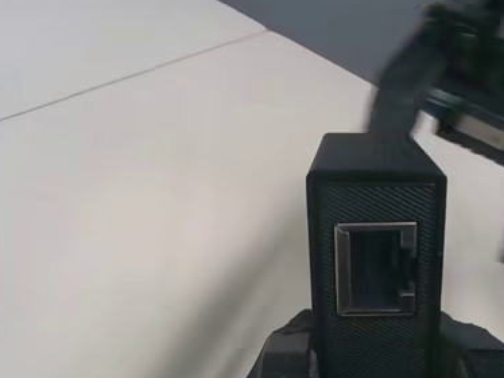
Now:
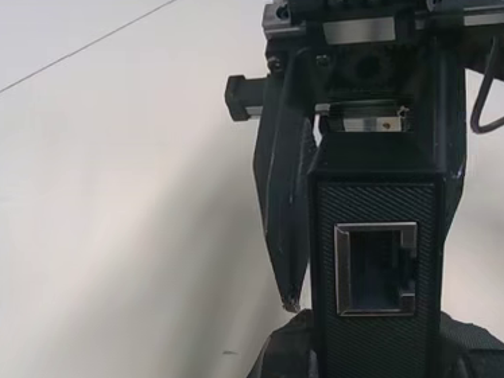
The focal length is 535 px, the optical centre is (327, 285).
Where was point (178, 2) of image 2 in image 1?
[232, 45]
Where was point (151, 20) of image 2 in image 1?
[206, 58]
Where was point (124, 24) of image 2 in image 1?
[180, 58]
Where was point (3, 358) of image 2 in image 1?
[27, 361]
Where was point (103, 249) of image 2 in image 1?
[137, 268]
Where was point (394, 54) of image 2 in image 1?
moved
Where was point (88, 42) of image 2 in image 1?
[145, 68]
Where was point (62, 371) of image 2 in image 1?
out of view
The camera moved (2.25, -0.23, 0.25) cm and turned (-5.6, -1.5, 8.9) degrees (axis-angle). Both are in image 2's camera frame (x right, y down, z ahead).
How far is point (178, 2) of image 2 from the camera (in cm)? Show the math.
In image 1: (232, 45)
Lens distortion: too large to triangulate
Estimated depth ~ 52.9 cm
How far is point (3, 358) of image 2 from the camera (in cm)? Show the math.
In image 1: (27, 361)
Lens distortion: small
Without the rotation = (27, 361) rotated by (5.6, 1.5, -8.9) degrees = (60, 351)
Disparity in x = 60 - 3 = 57 px
Pixels from centre = 60 - 327 = -267 px
Depth = (focal length * move right - pixels from centre * move ahead) / disparity = (535 * 2.25 - (-267) * 0.25) / 57 = (1203.75 - (-66.75)) / 57 = 1270.5 / 57 = 22.3 cm
